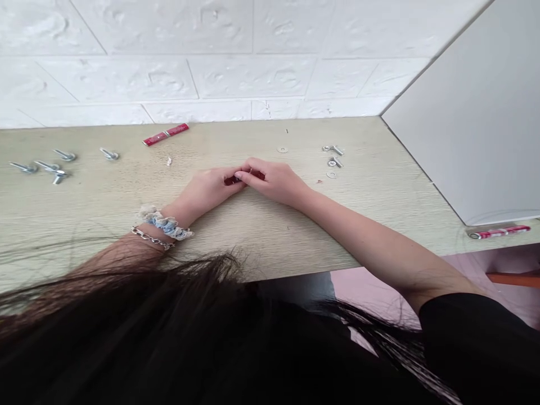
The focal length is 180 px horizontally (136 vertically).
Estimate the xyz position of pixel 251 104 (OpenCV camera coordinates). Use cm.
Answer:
(-3.7, -25.2, 35.1)

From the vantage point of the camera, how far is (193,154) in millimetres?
329

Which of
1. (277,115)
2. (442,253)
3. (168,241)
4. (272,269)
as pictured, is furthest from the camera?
(277,115)

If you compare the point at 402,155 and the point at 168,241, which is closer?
the point at 168,241

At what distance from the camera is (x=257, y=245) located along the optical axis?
26.2 cm

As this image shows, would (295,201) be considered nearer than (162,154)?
Yes

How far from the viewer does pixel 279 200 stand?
0.257 meters

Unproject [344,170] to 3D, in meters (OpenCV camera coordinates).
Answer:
(0.142, -0.081, 0.354)

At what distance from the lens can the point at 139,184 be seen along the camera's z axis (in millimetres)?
288

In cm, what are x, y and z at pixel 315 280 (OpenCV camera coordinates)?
(10.5, 24.0, 42.5)

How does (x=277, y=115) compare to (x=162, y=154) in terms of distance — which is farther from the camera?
(x=277, y=115)

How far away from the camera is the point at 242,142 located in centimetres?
35.5

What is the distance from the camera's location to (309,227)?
28.6 cm

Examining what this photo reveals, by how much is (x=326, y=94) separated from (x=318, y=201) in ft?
0.986

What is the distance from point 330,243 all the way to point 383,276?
79mm

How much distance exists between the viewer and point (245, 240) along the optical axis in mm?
265

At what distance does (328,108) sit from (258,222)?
1.178 feet

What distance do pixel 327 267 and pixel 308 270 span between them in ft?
0.093

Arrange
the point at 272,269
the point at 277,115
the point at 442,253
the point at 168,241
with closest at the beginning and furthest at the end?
the point at 168,241 → the point at 272,269 → the point at 442,253 → the point at 277,115

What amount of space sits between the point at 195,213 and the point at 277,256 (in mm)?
140

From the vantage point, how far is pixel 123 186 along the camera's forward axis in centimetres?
28.4

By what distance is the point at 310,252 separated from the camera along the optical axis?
26.7cm

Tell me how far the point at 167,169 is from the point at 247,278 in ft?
0.886
